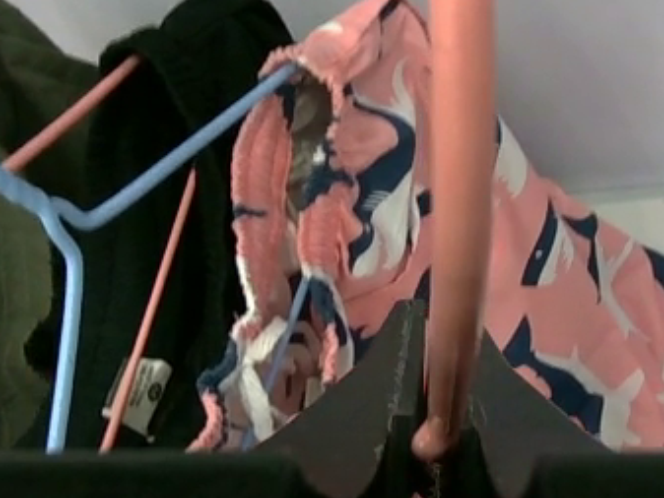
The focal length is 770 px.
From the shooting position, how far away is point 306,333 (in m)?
0.318

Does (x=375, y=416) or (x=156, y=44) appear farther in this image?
(x=156, y=44)

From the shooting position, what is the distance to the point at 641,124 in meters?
0.606

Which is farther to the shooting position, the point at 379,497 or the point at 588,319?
the point at 588,319

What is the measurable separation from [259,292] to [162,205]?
96mm

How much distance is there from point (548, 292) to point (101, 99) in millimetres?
295

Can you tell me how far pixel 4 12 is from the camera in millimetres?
492

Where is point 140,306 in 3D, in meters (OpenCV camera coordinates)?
(-0.085, 0.026, 0.366)

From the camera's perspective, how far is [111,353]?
0.362 meters

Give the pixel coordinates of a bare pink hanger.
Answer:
(454, 34)

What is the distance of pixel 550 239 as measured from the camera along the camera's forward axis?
1.527 feet

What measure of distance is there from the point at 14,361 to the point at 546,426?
1.188 feet

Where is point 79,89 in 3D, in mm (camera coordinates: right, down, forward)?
(-151, -98, 490)

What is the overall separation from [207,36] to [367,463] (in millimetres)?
317

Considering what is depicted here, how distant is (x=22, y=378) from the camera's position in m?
0.398

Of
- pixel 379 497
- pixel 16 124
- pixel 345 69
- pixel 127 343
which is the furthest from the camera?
pixel 16 124

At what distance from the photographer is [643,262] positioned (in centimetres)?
57.1

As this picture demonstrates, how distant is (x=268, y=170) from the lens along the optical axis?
326 millimetres
